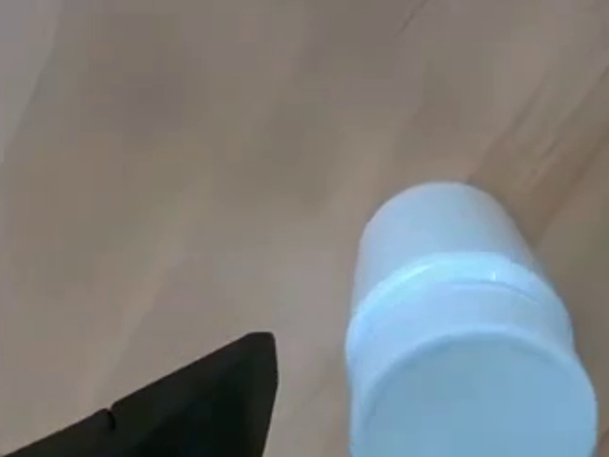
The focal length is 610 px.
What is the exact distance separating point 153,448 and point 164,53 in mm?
92

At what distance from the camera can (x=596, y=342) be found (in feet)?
0.472

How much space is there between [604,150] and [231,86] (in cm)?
8.4

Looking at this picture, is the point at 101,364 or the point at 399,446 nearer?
the point at 399,446

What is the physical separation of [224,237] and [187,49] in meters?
0.042

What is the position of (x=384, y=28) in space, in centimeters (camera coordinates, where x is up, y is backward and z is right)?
(4.2, -12.9, 1.7)

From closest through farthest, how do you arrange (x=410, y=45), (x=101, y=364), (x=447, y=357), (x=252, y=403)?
(x=447, y=357), (x=252, y=403), (x=410, y=45), (x=101, y=364)

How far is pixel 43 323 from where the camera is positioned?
0.163m

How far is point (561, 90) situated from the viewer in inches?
5.01

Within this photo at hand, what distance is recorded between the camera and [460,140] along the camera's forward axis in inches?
5.27

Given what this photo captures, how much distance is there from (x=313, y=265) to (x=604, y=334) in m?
0.076

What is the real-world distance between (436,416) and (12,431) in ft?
0.452

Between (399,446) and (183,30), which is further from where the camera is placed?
(183,30)

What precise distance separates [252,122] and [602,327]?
99 millimetres

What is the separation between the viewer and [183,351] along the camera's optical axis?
16.0cm

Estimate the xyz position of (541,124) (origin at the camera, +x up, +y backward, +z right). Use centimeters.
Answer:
(2.4, -13.0, 5.3)

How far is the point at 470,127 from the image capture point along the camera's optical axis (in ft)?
0.436

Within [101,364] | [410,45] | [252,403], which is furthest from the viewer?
[101,364]

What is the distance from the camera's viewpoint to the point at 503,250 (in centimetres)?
9.6

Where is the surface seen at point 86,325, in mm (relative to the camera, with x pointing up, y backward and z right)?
(-24, -161, -53)

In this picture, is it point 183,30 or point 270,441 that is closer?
point 183,30

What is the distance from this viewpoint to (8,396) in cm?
17.1

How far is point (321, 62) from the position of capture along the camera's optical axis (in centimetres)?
13.3
